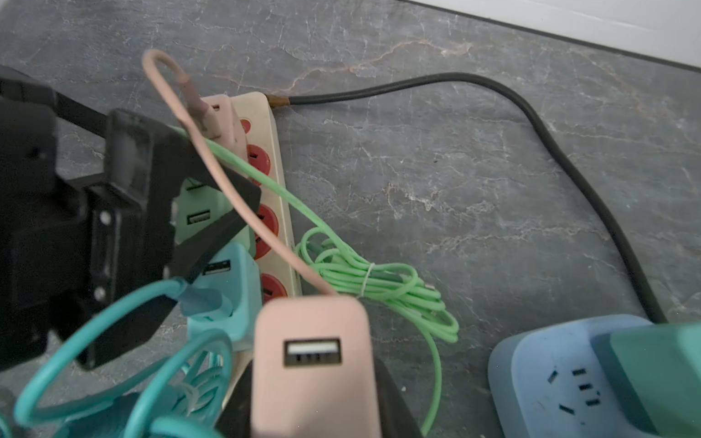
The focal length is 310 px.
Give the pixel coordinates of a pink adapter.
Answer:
[308, 406]

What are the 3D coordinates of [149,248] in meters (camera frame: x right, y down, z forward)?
(-0.059, 0.008, 0.083)

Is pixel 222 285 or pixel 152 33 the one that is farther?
pixel 152 33

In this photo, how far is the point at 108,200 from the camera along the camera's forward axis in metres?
0.075

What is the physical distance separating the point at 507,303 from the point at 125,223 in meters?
0.224

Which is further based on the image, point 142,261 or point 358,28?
point 358,28

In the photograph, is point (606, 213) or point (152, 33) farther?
point (152, 33)

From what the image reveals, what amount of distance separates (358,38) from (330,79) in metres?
0.063

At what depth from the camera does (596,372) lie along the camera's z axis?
0.179 m

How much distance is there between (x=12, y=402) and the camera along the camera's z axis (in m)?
0.169

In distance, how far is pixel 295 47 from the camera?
11.92 inches

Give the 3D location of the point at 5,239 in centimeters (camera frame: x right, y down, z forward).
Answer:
(-8.0, 0.5, 6.2)

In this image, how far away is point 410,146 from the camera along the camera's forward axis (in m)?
0.265

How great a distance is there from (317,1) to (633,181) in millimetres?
335

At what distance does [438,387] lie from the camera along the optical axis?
0.195 meters

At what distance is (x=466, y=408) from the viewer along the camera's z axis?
194 mm

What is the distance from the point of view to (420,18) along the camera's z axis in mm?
333

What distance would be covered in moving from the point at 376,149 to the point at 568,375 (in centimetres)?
17.9
